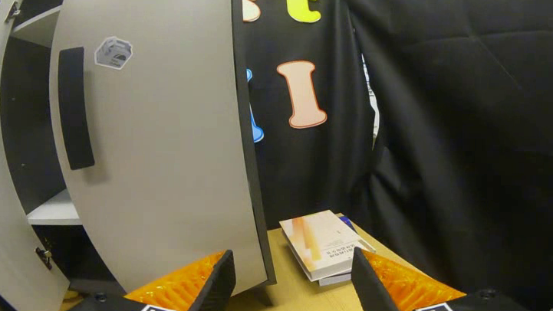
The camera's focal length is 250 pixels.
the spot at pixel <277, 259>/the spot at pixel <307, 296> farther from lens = The spot at pixel <277, 259>
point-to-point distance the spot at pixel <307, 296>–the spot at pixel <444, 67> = 873 mm
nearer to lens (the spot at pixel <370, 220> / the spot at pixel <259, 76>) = The spot at pixel <259, 76>
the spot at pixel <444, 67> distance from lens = 612 mm
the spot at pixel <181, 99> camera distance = 288 mm
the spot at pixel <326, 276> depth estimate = 491 mm
